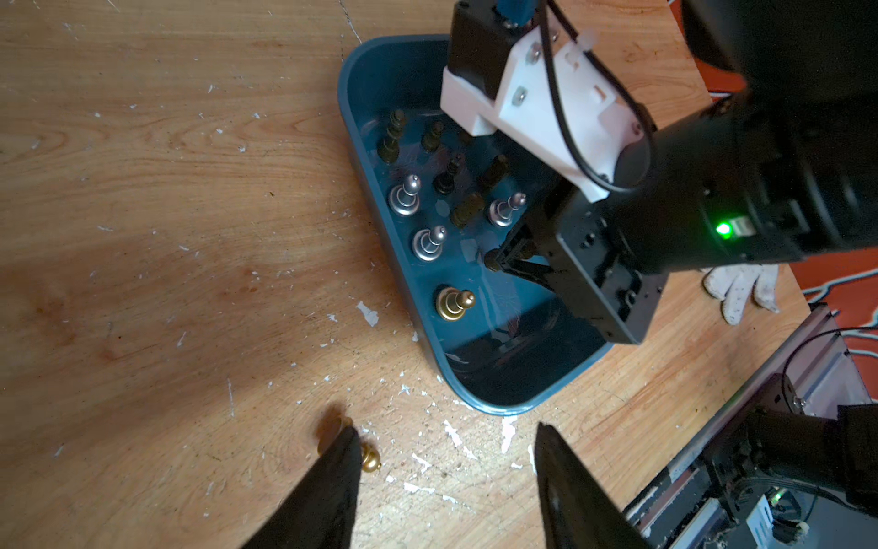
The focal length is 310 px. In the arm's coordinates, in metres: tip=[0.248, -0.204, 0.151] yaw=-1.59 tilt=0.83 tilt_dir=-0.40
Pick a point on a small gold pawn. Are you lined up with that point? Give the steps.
Small gold pawn: at (452, 300)
Going straight down, the gripper lands at: (371, 396)
Gap right in the image: about 0.055 m
Gap up in the image: about 0.065 m
Image right, in the arm's axes = (cos(yaw), sin(yaw)) = (cos(-1.59), sin(-1.59)) = (-0.019, -1.000)
Image up, in the arm's axes = (-sin(yaw), cos(yaw)) = (1.000, -0.019)
Move = gap right * image right + gap up * image up = 0.055 * (-0.019, -1.000) + 0.065 * (1.000, -0.019) = (0.064, -0.056) m
Goal = tip + move = (0.248, -0.204) + (0.064, -0.056) = (0.312, -0.260) m
Length of the move = sqrt(0.064^2 + (-0.056)^2) = 0.085 m
Lined up (within 0.02 m)? 0.085 >= 0.02, so no
